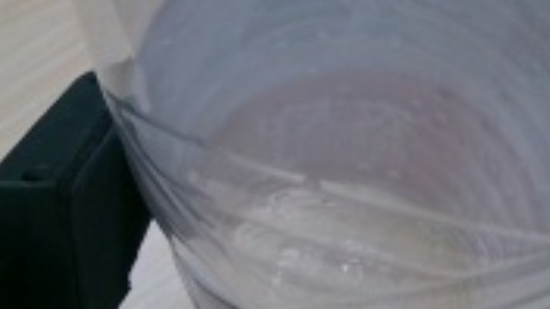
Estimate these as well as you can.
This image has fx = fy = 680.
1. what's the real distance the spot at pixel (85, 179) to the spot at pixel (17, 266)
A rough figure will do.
0.01 m.
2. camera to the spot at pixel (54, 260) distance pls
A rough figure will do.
0.07 m.
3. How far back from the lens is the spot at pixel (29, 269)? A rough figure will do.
0.07 m.
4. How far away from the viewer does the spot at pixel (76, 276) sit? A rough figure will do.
0.07 m.
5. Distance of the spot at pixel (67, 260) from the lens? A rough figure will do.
0.07 m.
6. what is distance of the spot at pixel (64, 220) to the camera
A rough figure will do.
0.07 m.
